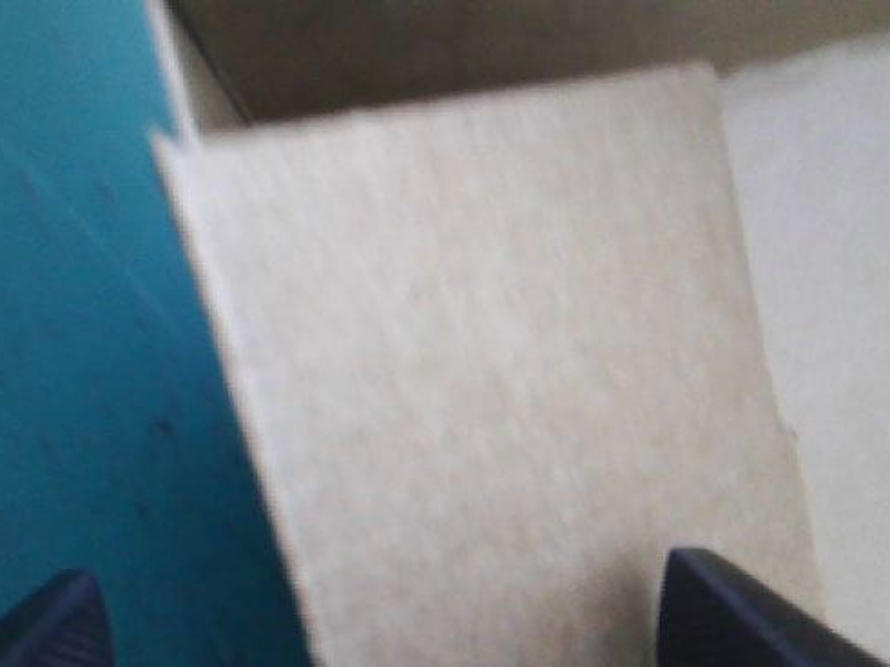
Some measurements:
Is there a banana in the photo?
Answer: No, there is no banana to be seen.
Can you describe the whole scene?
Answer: This is a blurry close-up of what looks like an open cardboard box, with a pale beige flap filling the middle. A teal-blue surface with a few dark marks lies on the left. Dark tips, probably the gripper's, poke in at the bottom left and bottom right.
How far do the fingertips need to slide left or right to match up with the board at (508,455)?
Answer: Right by 1.5 cm
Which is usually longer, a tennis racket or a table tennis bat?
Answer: A tennis racket is usually longer than a table tennis bat.
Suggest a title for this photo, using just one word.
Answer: Cardboard
